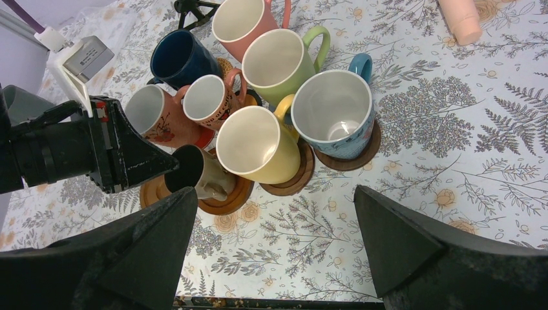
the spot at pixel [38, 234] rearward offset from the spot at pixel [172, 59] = 12 cm
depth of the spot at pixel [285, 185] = 38 cm
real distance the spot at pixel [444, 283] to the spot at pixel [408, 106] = 33 cm
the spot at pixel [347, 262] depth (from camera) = 34 cm
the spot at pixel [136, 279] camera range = 9 cm
